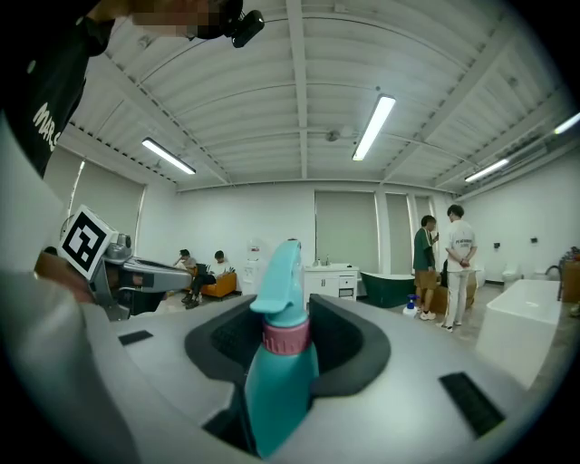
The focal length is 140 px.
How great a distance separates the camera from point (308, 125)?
1.672m

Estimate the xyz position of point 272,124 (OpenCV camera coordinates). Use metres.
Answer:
(-0.259, -1.490, 1.657)

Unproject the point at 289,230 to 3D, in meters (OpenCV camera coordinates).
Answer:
(-0.024, 0.023, 2.952)

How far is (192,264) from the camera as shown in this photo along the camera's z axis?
9.404 ft

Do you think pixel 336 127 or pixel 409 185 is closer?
pixel 336 127

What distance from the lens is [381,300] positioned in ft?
6.842

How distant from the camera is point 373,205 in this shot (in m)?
2.940

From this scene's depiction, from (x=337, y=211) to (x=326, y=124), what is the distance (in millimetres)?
1817

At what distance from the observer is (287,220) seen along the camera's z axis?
298.8cm

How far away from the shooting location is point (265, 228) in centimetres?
299.8

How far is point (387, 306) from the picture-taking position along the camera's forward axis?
202.2 cm

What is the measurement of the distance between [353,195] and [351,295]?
2.195m

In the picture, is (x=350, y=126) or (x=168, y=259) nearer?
(x=350, y=126)

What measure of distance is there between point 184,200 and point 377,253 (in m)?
5.223

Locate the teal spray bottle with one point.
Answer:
(280,368)

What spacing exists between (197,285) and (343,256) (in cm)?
293.6

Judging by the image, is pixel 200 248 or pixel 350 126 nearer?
pixel 350 126

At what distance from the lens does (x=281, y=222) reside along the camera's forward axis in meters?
2.992
